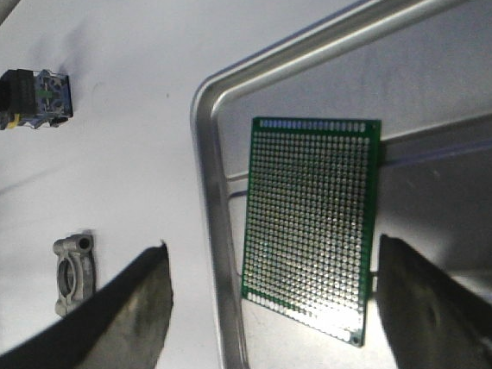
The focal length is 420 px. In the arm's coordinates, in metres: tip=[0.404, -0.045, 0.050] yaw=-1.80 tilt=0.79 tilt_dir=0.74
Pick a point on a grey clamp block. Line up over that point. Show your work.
Grey clamp block: pixel (74, 263)
Spot straight below the gripper: (355, 252)
Gap right in the image ≈ -0.205 m
Gap up in the image ≈ -0.024 m
Image right, in the arm's axes = (cos(yaw), sin(yaw)) = (cos(-1.80), sin(-1.80)) = (-0.227, -0.974)
Image up, in the arm's axes = (-sin(yaw), cos(yaw)) = (0.974, -0.227)
Move = gap right × image right + gap up × image up = -0.205 × (-0.227, -0.974) + (-0.024) × (0.974, -0.227) = (0.023, 0.205) m
Goal = tip + move = (0.404, -0.045) + (0.023, 0.205) = (0.427, 0.160) m
Distance to move = √(0.023² + 0.205²) = 0.206 m
Lined up to begin with (within 0.02 m)? 0.206 ≥ 0.02, so no
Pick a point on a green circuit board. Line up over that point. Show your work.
Green circuit board: pixel (312, 170)
Spot straight below the gripper: (355, 252)
Gap right in the image ≈ -0.016 m
Gap up in the image ≈ 0.029 m
Image right, in the arm's axes = (cos(yaw), sin(yaw)) = (cos(-1.80), sin(-1.80)) = (-0.227, -0.974)
Image up, in the arm's axes = (-sin(yaw), cos(yaw)) = (0.974, -0.227)
Move = gap right × image right + gap up × image up = -0.016 × (-0.227, -0.974) + 0.029 × (0.974, -0.227) = (0.032, 0.009) m
Goal = tip + move = (0.404, -0.045) + (0.032, 0.009) = (0.436, -0.036) m
Distance to move = √(0.032² + 0.009²) = 0.033 m
Lined up to begin with (within 0.02 m)? 0.033 ≥ 0.02, so no
